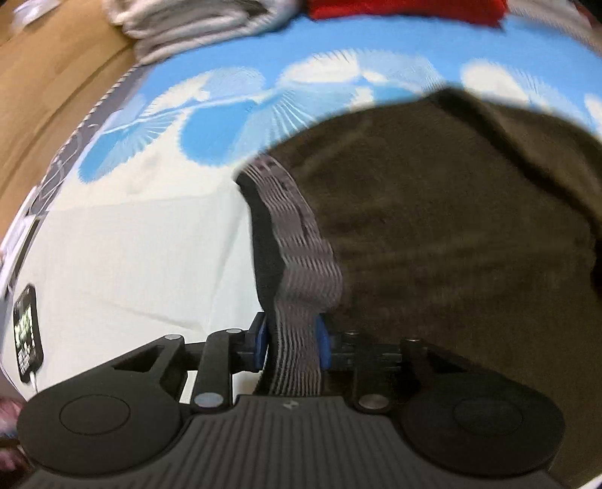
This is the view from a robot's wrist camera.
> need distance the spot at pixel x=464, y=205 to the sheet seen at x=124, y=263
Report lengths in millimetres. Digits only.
346
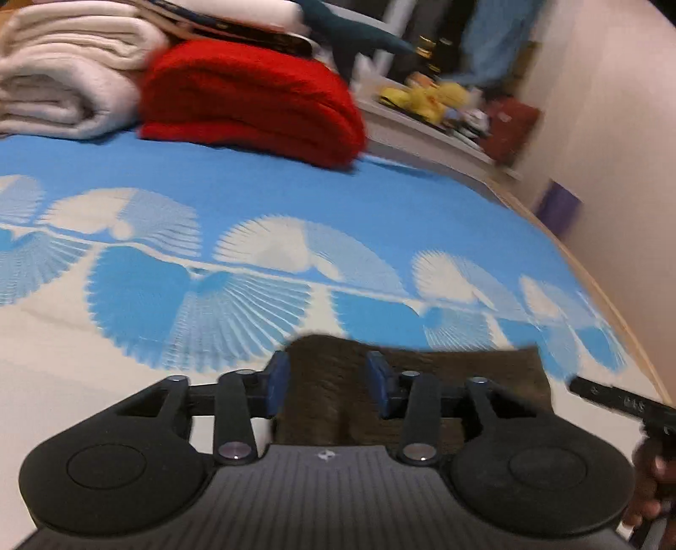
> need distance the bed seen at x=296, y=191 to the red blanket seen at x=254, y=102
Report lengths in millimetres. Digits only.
223
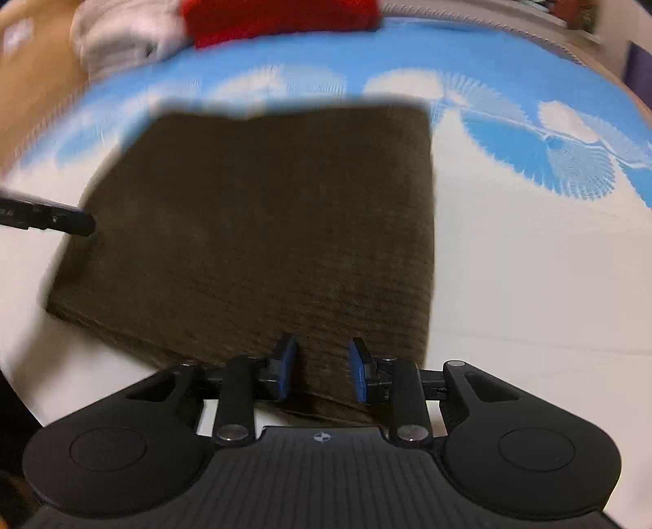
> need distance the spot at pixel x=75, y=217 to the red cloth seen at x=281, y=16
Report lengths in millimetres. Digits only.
754
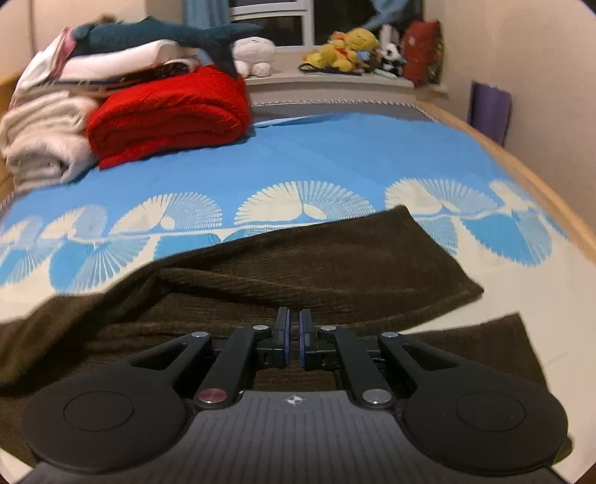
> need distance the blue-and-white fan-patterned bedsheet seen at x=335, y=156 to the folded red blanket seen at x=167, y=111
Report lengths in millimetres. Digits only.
502
